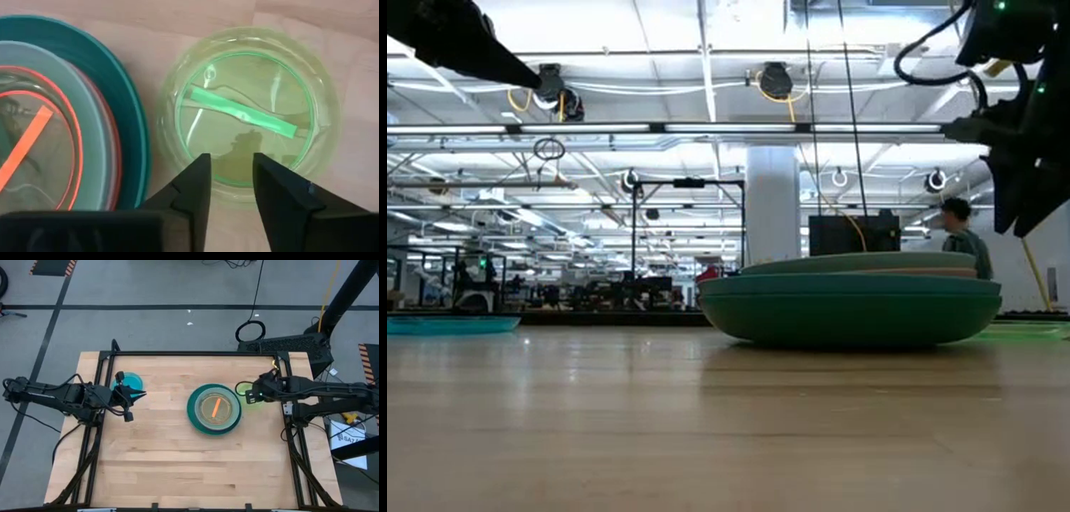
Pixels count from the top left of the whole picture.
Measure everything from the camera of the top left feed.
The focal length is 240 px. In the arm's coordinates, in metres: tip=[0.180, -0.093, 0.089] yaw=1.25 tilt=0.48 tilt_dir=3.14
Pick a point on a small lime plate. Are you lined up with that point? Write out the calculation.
Small lime plate: at (247, 113)
Where the gripper would land: (238, 153)
Gap right in the image ≈ 0.009 m
Gap up in the image ≈ 0.036 m
Image right, in the arm's axes = (cos(yaw), sin(yaw)) = (cos(1.25), sin(1.25)) = (0.315, 0.949)
Image up, in the arm's axes = (-sin(yaw), cos(yaw)) = (-0.949, 0.315)
Move = gap right × image right + gap up × image up = 0.009 × (0.315, 0.949) + 0.036 × (-0.949, 0.315) = (-0.031, 0.020) m
Goal = tip + move = (0.180, -0.093) + (-0.031, 0.020) = (0.149, -0.073) m
Distance to move = √((-0.031)² + 0.020²) = 0.037 m
Lined up (within 0.02 m)? 0.037 ≥ 0.02, so no
